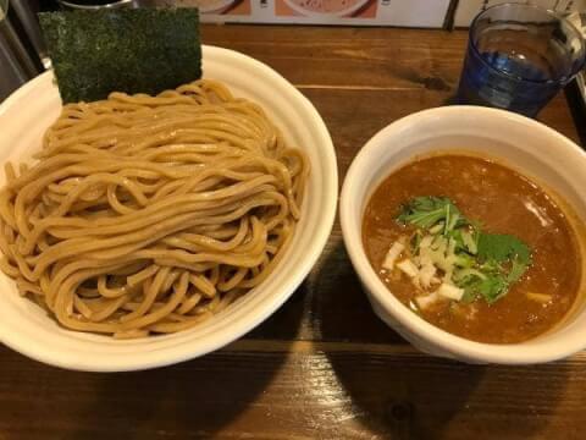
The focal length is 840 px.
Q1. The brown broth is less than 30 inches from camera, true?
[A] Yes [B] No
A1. [A]

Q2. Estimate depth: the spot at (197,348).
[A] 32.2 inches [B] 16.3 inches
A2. [B]

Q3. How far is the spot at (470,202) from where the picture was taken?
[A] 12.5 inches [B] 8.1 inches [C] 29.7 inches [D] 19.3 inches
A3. [D]

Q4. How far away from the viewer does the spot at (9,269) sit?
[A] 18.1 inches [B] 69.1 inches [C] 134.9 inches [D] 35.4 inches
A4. [A]

